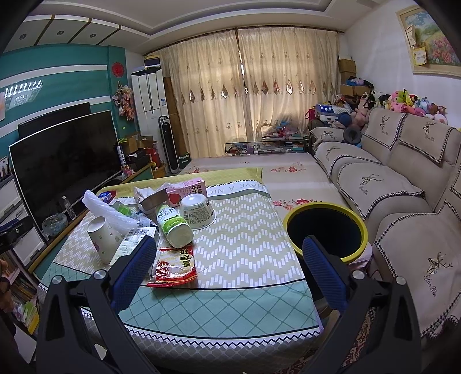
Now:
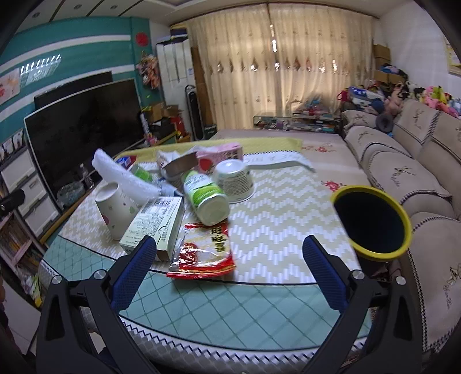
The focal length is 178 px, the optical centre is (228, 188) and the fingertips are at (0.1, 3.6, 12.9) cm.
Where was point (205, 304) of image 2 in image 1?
[177, 306]
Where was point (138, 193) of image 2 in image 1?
[121, 225]
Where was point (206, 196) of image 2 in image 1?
[173, 225]
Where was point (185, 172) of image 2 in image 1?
[158, 206]
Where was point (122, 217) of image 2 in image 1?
[109, 245]
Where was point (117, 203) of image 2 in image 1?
[105, 234]
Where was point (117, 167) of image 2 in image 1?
[104, 204]
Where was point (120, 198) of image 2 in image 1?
[107, 229]
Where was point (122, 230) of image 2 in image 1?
[110, 255]
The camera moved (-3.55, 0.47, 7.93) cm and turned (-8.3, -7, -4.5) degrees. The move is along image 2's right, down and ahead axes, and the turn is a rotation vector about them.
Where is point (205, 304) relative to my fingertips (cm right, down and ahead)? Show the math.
Same point in image 1: (177, 306)
Lens distortion: too large to triangulate
Estimated depth: about 18.0 cm
Right of the camera: about -2.9 cm
Down from the camera: about 14.1 cm
Offset = (right, down, depth) - fingertips = (-2.9, 14.1, 18.0) - (0.1, 3.6, 12.9) = (-3.0, 10.5, 5.1) cm
Between the fingers? no
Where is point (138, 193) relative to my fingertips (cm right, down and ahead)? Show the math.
Same point in image 1: (121, 225)
Lens distortion: too large to triangulate
Estimated depth: about 29.2 cm
Right of the camera: about -16.4 cm
Down from the camera: about 1.0 cm
Offset = (right, down, depth) - fingertips = (-16.4, 1.0, 29.2) - (0.1, 3.6, 12.9) = (-16.5, -2.6, 16.3) cm
Between the fingers? no
